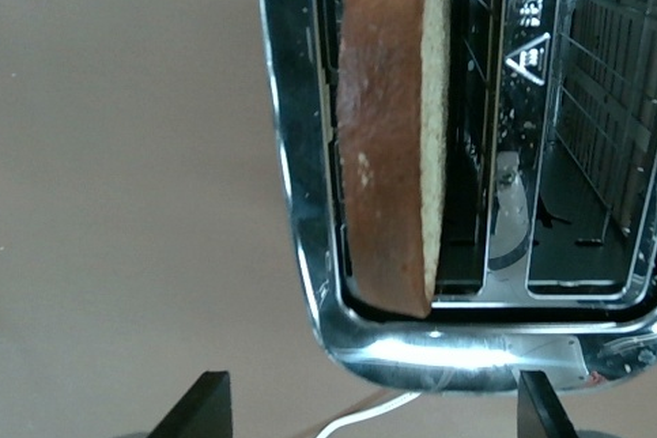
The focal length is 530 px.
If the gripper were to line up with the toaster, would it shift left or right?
Right for the toaster.

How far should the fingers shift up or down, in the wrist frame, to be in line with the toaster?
Move 8.0 cm up.

